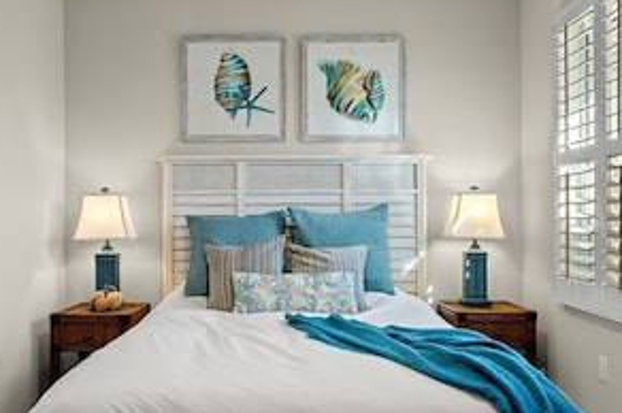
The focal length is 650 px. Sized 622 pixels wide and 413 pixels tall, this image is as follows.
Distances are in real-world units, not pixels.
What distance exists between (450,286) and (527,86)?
1323 mm

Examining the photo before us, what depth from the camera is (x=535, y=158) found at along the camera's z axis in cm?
392

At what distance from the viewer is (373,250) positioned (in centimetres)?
362

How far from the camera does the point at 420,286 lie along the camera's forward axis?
159 inches

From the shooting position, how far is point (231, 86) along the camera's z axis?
4.10 metres

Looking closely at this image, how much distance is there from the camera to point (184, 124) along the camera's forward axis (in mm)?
4095

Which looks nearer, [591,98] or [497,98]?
[591,98]

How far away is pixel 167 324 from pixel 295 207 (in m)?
1.49

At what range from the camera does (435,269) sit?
4116 mm

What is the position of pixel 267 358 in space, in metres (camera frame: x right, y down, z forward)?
(-0.14, 0.50, 2.09)

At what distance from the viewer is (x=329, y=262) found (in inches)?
133

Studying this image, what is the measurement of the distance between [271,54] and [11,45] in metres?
1.50

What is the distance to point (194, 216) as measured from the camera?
3.92 m

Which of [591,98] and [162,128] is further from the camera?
[162,128]

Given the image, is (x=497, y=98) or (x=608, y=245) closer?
(x=608, y=245)

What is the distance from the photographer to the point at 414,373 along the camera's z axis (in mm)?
1899

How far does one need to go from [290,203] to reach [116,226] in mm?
1054

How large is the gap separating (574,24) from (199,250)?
231 centimetres

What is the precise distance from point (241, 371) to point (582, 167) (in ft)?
7.24

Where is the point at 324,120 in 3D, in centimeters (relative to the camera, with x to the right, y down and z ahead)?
(8, -54, 411)

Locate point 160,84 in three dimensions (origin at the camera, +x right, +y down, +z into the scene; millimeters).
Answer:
(-950, -767, 4103)
